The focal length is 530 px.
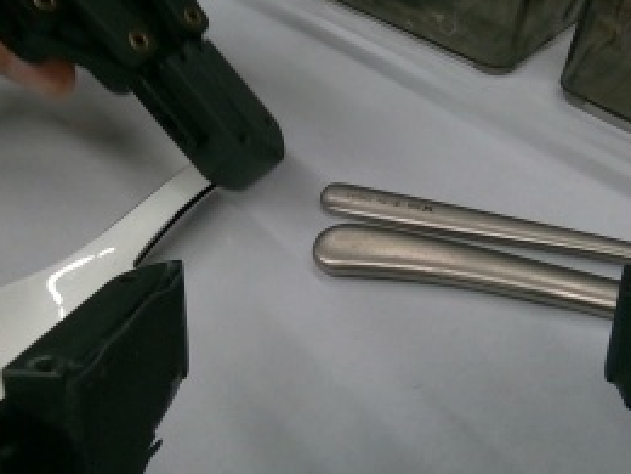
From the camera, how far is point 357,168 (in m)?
0.19

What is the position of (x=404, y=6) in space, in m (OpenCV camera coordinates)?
(0.040, -0.102, 0.234)

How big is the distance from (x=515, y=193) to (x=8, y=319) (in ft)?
0.52

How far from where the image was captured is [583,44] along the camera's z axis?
0.607 ft

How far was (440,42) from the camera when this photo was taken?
0.23 meters

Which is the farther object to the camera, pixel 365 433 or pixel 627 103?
pixel 627 103

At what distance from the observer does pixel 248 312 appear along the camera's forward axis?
15.4 cm

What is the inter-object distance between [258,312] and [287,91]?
0.11 metres

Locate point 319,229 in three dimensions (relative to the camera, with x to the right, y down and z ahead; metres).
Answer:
(0.001, -0.002, 0.171)

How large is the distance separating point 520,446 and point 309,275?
0.07 m

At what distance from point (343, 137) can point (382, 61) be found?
2.08 inches

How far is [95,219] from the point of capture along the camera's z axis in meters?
0.18

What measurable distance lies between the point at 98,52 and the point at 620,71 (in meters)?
0.17

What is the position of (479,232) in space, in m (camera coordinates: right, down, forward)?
(0.051, -0.001, 0.160)

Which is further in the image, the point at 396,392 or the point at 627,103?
the point at 627,103

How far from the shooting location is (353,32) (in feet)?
0.81

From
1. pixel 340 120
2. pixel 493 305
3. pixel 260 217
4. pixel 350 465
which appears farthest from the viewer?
pixel 340 120

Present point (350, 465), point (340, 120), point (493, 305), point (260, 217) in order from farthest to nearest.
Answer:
point (340, 120)
point (260, 217)
point (493, 305)
point (350, 465)

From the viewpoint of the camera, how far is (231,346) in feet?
0.48

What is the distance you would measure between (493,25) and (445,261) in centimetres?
11.0

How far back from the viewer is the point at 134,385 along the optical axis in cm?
6.9

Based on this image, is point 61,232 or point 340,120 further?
point 340,120

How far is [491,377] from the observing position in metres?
0.13
